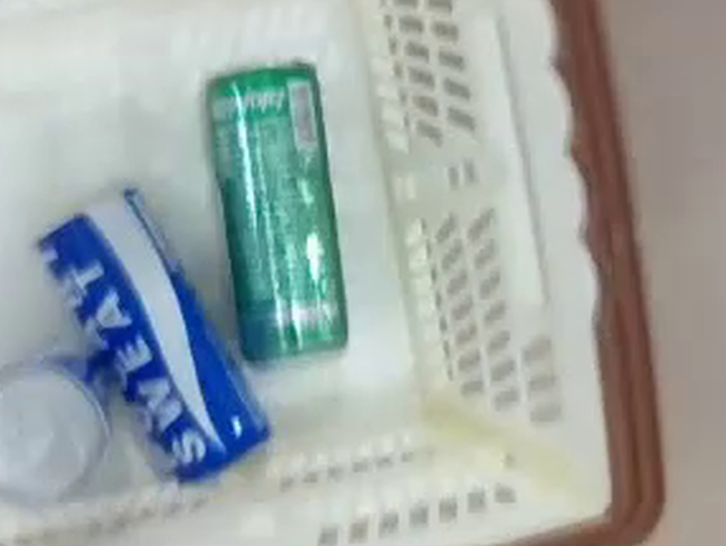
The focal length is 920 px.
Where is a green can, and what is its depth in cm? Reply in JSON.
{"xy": [267, 128], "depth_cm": 39.4}
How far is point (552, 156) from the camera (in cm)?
27.6
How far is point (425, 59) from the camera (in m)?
0.364
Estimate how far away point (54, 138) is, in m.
0.414
